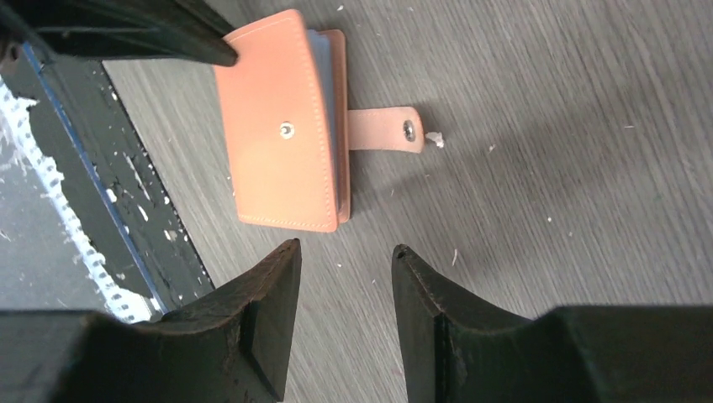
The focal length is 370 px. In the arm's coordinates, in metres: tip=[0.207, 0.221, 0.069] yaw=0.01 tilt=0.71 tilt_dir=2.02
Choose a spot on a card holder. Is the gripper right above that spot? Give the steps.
Card holder: at (293, 129)
Spot straight below the gripper: (384, 212)
Gap right in the picture ~ -0.039 m
Gap up in the picture ~ 0.046 m
Picture right, in the arm's axes = (cos(yaw), sin(yaw)) = (cos(0.01), sin(0.01)) = (1.000, 0.010)
Picture up, in the arm's axes = (-sin(yaw), cos(yaw)) = (-0.010, 1.000)
Move = gap right * picture right + gap up * picture up = -0.039 * (1.000, 0.010) + 0.046 * (-0.010, 1.000) = (-0.039, 0.046) m
New position = tip + move = (0.207, 0.221) + (-0.039, 0.046) = (0.168, 0.267) m
Length of the move = sqrt((-0.039)**2 + 0.046**2) = 0.060 m
Lined up (within 0.02 m)? 0.060 >= 0.02, so no
